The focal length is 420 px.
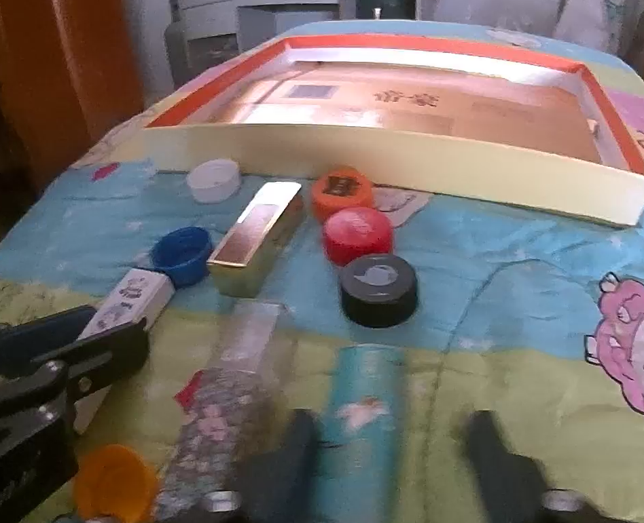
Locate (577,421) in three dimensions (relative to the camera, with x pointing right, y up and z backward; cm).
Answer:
(8.2, -5.1, -11.0)

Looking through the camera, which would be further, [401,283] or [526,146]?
[526,146]

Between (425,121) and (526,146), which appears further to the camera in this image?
(425,121)

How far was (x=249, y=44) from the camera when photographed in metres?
1.847

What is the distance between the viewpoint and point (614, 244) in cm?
16.7

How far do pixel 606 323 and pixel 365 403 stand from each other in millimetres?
103

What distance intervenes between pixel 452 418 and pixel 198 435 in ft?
0.254

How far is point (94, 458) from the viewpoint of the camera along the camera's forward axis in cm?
11.2

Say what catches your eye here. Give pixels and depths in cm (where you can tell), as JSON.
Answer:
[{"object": "clear flowered tube", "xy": [230, 404]}, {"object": "teal box", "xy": [359, 443], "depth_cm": 10.8}]

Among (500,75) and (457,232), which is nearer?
(457,232)

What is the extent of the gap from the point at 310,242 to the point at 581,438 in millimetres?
138

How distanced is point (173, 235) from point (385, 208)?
0.103m

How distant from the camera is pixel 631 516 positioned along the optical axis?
0.082 meters

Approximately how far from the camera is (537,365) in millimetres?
128

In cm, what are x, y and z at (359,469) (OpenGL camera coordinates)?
(0.9, -5.6, -10.3)

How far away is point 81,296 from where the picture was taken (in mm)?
186

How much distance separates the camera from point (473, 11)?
1695mm

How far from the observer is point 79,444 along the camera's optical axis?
0.423 feet
